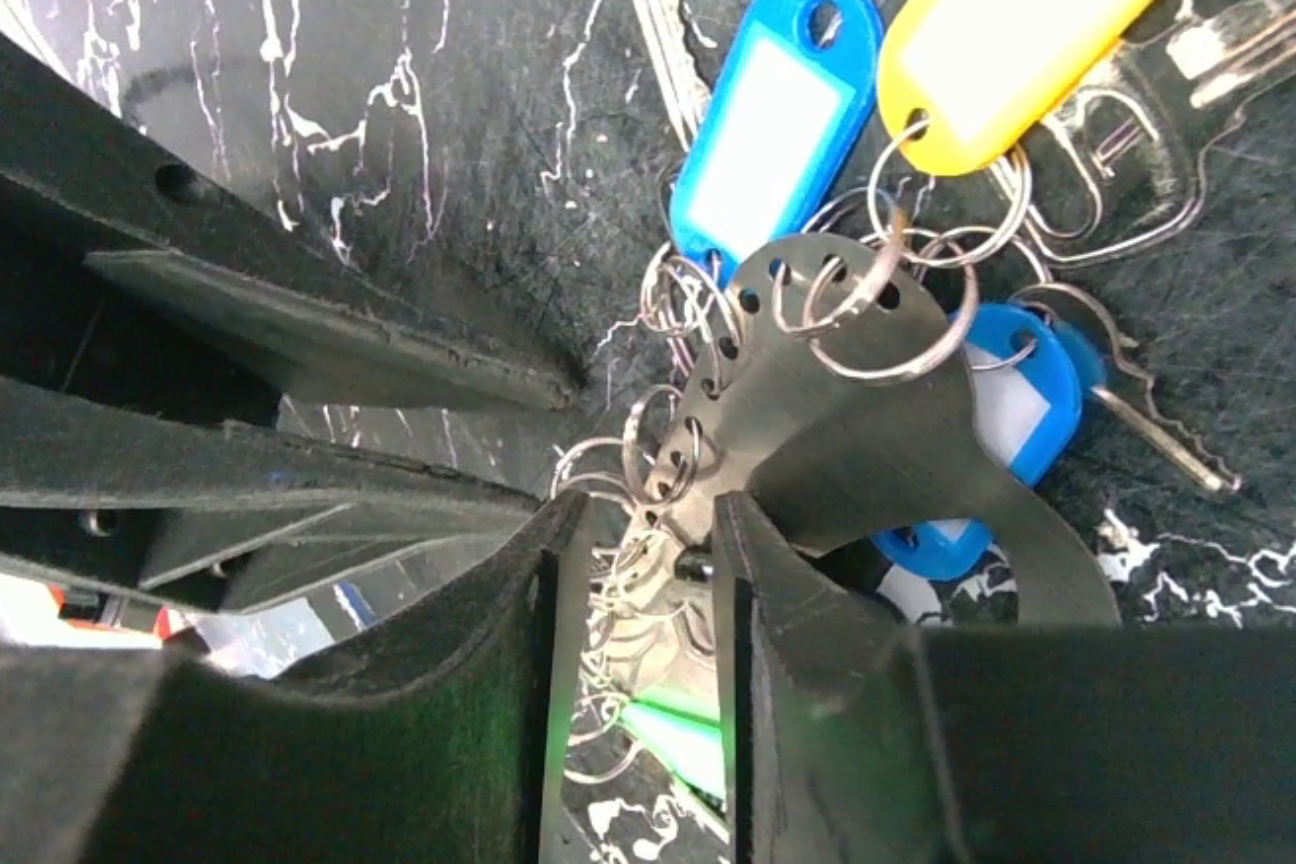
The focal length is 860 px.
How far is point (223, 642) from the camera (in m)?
0.59
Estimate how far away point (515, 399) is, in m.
0.18
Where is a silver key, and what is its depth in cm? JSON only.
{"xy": [1058, 300], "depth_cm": 10.3}
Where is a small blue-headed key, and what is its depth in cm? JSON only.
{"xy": [792, 103], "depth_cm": 11.5}
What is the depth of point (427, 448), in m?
0.25
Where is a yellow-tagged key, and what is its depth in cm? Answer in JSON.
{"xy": [1018, 12], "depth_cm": 9.1}
